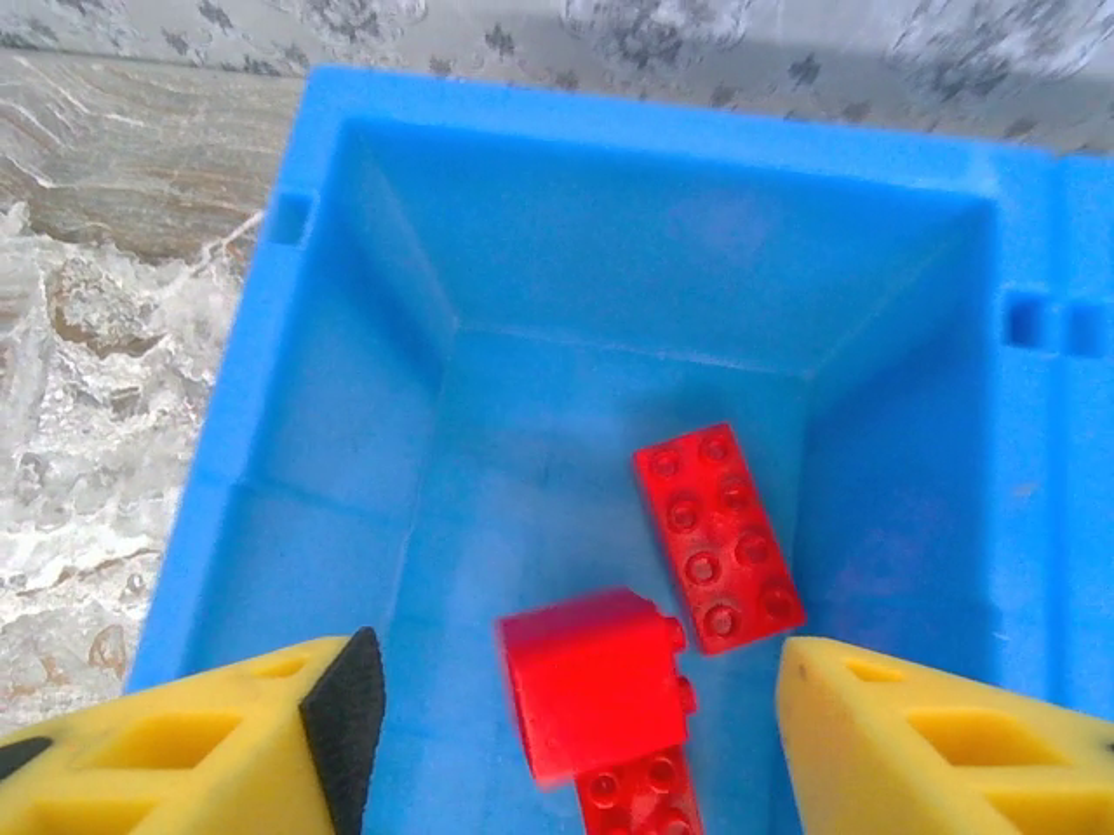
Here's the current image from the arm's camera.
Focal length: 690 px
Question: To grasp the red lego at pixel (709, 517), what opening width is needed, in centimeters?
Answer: 3

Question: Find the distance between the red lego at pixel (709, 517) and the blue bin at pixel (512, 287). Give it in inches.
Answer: 4

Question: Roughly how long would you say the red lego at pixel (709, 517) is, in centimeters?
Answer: 6

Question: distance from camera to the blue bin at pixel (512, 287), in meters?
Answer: 0.20

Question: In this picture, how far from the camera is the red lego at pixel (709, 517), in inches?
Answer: 8

